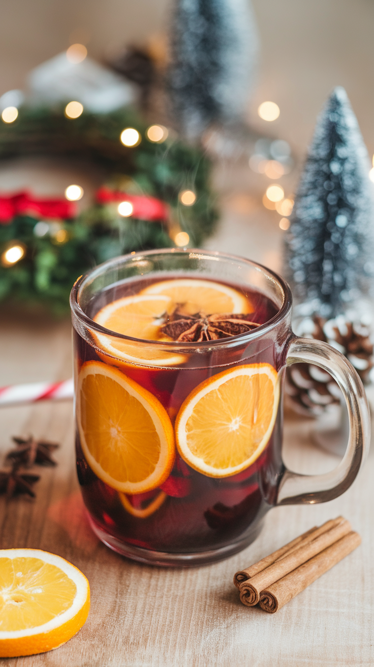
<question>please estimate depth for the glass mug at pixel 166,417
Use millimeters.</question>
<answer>337 mm</answer>
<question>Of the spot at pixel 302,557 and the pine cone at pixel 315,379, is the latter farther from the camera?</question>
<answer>Yes</answer>
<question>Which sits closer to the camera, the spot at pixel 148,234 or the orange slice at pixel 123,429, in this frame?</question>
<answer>The orange slice at pixel 123,429</answer>
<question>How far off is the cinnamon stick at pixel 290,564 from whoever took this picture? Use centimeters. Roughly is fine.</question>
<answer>37 cm</answer>
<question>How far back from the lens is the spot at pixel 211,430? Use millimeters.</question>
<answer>341 mm</answer>
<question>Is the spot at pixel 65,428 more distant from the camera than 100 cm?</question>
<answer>No</answer>
